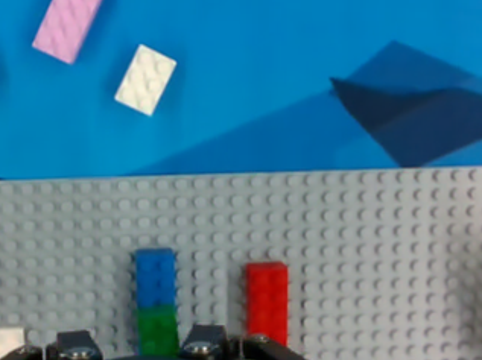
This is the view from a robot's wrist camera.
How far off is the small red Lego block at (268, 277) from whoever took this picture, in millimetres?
289 millimetres
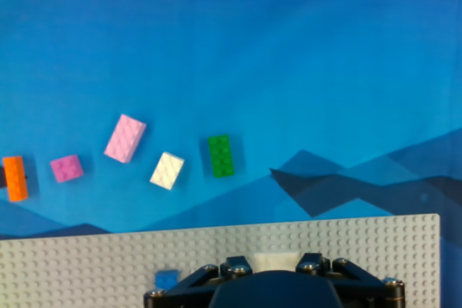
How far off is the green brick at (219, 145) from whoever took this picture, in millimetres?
296 millimetres
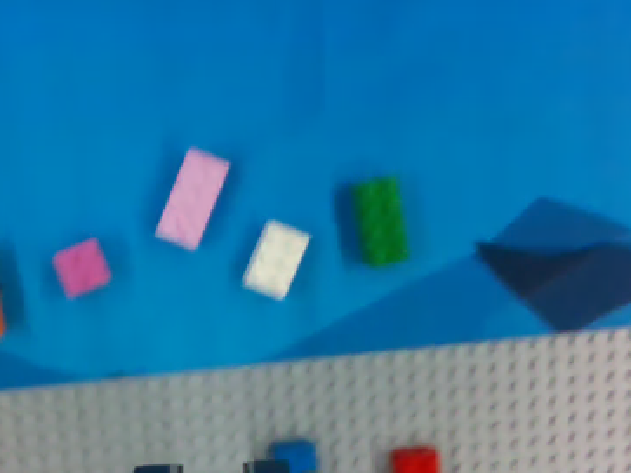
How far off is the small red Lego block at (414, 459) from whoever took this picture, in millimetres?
320 millimetres
